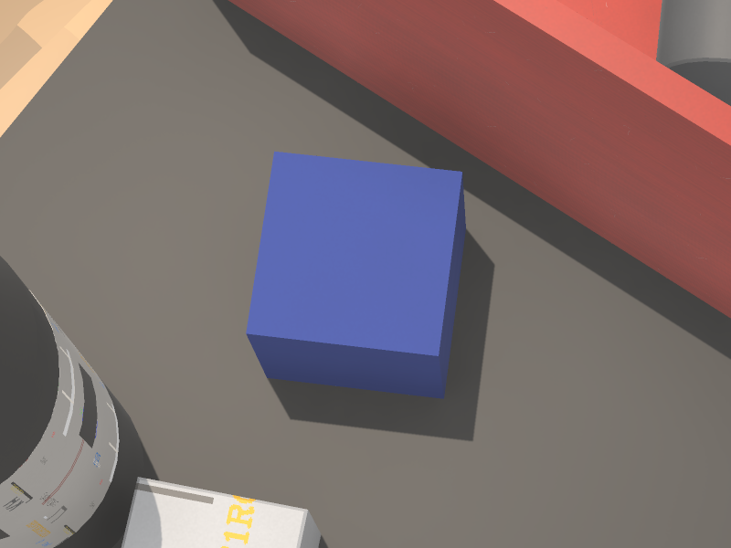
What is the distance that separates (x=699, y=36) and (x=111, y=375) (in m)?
0.18

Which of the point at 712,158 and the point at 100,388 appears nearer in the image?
the point at 712,158

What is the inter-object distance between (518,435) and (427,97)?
95mm

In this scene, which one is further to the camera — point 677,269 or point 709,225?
point 677,269

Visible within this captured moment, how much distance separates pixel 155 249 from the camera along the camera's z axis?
0.60 meters

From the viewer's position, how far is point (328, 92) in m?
0.61

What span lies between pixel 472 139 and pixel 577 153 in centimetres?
5.2

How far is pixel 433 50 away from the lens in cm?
54.2

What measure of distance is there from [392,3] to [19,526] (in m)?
0.16

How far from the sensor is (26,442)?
460mm

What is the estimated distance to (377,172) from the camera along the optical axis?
1.803 ft

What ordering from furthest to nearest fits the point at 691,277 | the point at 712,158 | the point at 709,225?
the point at 691,277 → the point at 709,225 → the point at 712,158

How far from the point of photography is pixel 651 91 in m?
0.48

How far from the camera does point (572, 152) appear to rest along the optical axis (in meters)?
0.54

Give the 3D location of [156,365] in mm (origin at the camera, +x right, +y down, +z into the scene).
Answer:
(-58, 25, 590)

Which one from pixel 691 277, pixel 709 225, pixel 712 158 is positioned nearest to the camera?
pixel 712 158

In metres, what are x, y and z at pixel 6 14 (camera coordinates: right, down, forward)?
(-0.105, -0.076, 0.624)

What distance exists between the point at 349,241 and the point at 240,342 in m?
0.06

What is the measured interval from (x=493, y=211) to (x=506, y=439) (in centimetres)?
6.5

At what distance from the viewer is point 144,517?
537 millimetres

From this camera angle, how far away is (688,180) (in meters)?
0.51

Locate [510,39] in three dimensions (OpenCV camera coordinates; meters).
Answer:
(0.034, -0.055, 0.500)
